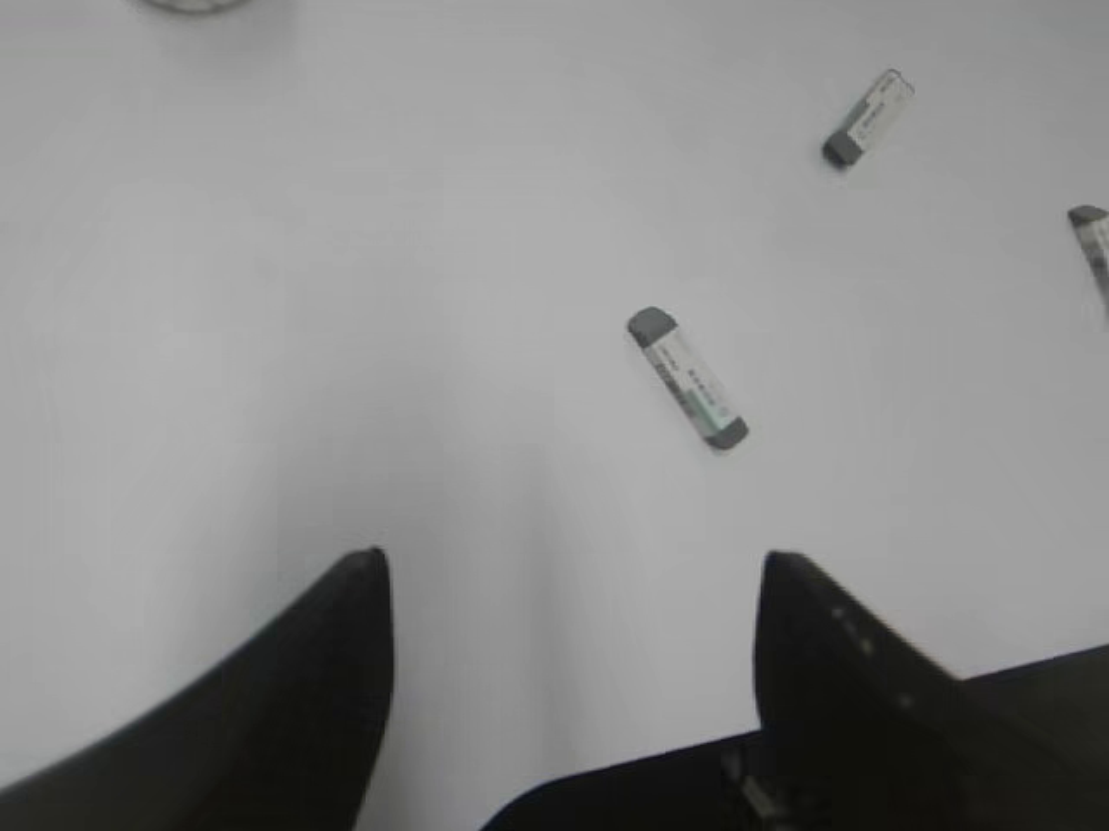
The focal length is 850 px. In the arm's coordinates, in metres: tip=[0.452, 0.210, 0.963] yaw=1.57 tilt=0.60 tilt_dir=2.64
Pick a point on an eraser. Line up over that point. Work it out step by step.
Eraser: at (690, 381)
Where the gripper would land: (395, 563)
Error right in the image: about 0.113 m
Error up in the image: about 0.070 m
Image right, in the arm's axes = (cos(yaw), sin(yaw)) = (cos(1.57), sin(1.57)) = (0.001, 1.000)
Image up, in the arm's axes = (-sin(yaw), cos(yaw)) = (-1.000, 0.001)
Move = error right * image right + error up * image up = 0.113 * (0.001, 1.000) + 0.070 * (-1.000, 0.001) = (-0.070, 0.113) m
Target = tip + move = (0.452, 0.210) + (-0.070, 0.113) = (0.382, 0.323) m
Distance to move = sqrt((-0.070)^2 + 0.113^2) = 0.133 m
Already lined up (within 0.02 m)? 0.133 >= 0.02, so no
